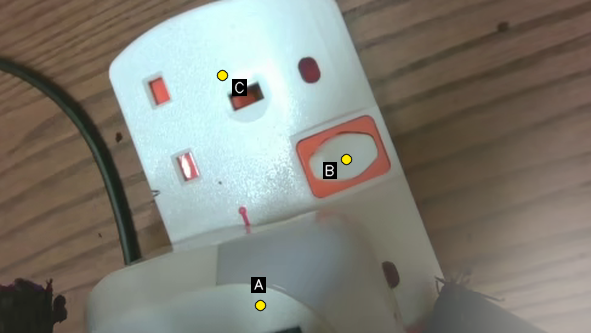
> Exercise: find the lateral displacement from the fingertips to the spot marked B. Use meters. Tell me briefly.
Estimate: 0.026 meters to the right.
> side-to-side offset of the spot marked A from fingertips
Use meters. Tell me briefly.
Probably 0.003 meters to the right.
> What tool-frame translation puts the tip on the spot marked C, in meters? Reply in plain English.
Approximately 0.006 meters to the left, 0.048 meters up and 0.030 meters forward.
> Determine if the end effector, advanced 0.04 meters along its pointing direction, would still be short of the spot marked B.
Nope.
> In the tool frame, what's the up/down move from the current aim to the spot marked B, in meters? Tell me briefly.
Roughly 0.030 meters up.
